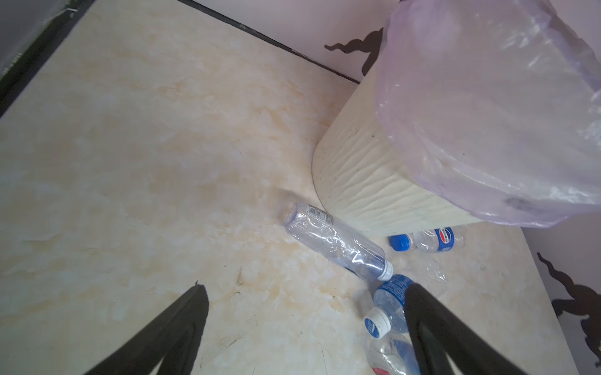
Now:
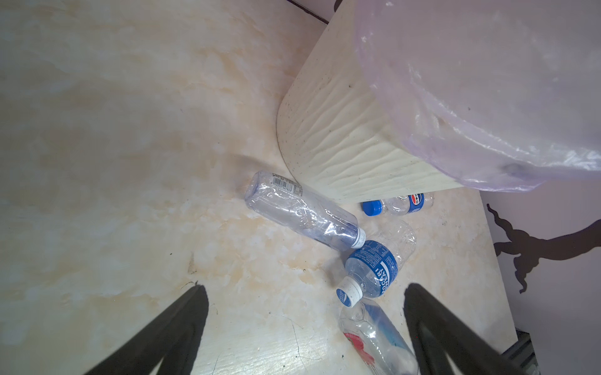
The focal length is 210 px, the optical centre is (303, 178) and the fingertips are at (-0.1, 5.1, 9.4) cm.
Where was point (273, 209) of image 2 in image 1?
[307, 236]
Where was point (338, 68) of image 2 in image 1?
[364, 123]
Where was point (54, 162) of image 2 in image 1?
[156, 188]
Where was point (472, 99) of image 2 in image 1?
[467, 147]
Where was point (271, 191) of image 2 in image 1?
[306, 220]
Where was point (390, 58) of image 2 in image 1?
[402, 117]
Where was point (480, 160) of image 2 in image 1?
[483, 194]
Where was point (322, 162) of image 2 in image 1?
[351, 196]
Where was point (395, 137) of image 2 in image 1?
[410, 175]
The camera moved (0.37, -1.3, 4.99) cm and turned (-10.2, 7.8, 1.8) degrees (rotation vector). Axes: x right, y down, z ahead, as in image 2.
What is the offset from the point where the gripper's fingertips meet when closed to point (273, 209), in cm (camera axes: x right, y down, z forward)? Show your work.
Match in image 1: (307, 236)
Lens distortion: small, but non-square pixels can throw off triangulation
Depth ≈ 24.9 cm
Right of the camera ≈ -3.6 cm
Down from the camera ≈ 3.4 cm
From the fingertips = (right, down, depth) - fingertips = (-3.6, 3.4, 24.9) - (-0.1, 5.1, 9.4) = (-3.5, -1.7, 15.5) cm
If I closed now, would that point be between the fingertips? no
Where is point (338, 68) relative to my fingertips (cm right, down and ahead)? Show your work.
Match in image 1: (364, 123)
Lens distortion: small, but non-square pixels can throw off triangulation
Depth ≈ 19.0 cm
Right of the camera ≈ 3.2 cm
Down from the camera ≈ -9.3 cm
From the fingertips = (right, down, depth) - fingertips = (3.2, -9.3, 19.0) - (-0.1, 5.1, 9.4) = (3.3, -14.4, 9.6) cm
If I closed now, would that point be between the fingertips? no
